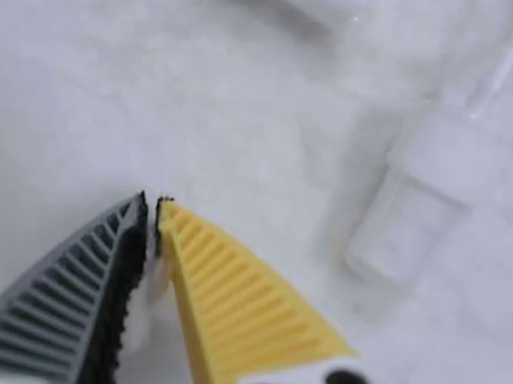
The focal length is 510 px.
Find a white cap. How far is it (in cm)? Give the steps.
Pixel: (446, 161)
Endpoints: (368, 277), (473, 120)
Size in pixels = √((473 − 368)² + (277 − 120)²) = 189 px
True size ≈ 4.5 cm
Depth = focal length × true size / size in pixels = 510 × 4.5 / 189 = 12.1 cm
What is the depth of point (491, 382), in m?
0.12
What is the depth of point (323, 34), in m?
0.14
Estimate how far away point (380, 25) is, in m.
0.13
